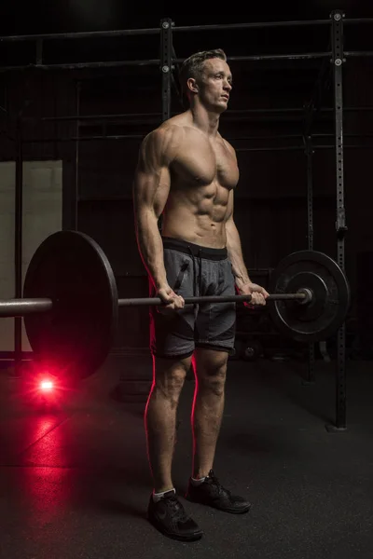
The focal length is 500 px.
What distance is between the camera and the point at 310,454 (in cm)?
234

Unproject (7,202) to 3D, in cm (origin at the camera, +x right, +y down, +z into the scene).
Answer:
(-179, -77, 504)

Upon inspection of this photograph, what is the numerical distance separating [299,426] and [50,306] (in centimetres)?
202

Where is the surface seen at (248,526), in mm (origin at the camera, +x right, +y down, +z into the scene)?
(199, 794, 1612)

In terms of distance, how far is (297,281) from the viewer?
2080 mm

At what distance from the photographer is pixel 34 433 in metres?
2.69

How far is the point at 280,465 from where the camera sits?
86.3 inches

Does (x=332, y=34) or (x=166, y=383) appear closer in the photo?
(x=166, y=383)

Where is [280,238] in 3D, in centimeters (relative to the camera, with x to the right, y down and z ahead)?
(109, -47, 582)

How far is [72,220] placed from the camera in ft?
18.5

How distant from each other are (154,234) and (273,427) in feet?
5.48

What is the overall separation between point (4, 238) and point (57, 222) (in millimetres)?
545

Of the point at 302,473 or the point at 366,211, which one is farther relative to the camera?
the point at 366,211

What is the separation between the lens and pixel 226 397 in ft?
11.7

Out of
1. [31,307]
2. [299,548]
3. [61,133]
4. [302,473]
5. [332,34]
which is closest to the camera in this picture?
[31,307]

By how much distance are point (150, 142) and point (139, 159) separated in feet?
0.23

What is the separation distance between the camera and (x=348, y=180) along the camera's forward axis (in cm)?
562

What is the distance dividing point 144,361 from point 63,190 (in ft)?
6.91

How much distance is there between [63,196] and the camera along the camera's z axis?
5.61 m

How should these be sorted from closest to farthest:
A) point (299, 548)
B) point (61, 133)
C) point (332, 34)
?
1. point (299, 548)
2. point (332, 34)
3. point (61, 133)

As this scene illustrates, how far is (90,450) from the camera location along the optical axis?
7.92 ft

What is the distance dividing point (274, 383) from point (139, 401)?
1227mm

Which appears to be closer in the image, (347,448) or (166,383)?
(166,383)
